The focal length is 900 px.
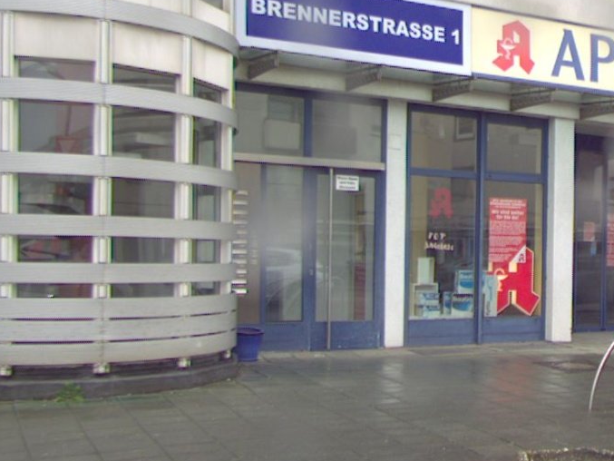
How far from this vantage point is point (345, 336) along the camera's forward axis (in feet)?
36.7

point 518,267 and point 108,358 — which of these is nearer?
point 108,358

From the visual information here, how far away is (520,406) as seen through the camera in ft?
24.5

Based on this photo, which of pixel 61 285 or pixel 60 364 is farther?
pixel 61 285

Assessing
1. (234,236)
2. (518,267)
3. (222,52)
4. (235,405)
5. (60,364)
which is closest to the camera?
(235,405)

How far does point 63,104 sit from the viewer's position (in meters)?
9.21

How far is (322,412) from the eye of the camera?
718 cm

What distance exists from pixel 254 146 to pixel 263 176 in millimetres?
1654

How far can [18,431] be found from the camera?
673cm

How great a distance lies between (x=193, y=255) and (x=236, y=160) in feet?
3.85

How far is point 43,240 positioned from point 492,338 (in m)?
5.79

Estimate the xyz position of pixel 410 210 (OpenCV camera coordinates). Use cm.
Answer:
(133, -24, 1153)

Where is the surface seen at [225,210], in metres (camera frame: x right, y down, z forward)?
(-0.75, -0.17, 9.08)

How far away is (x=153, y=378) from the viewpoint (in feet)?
26.7

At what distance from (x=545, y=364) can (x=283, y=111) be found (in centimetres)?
500

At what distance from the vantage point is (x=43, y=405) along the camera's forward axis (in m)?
7.67

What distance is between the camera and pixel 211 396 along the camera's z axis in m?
7.91

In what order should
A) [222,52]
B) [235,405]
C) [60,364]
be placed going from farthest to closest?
[222,52] → [60,364] → [235,405]

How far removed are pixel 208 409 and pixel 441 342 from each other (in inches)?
194

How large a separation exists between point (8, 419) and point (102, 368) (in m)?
0.99

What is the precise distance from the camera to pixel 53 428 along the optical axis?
680 cm

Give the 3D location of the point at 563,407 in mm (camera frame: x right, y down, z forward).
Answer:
(2145, 1440, 7308)

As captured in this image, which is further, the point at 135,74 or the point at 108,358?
the point at 135,74
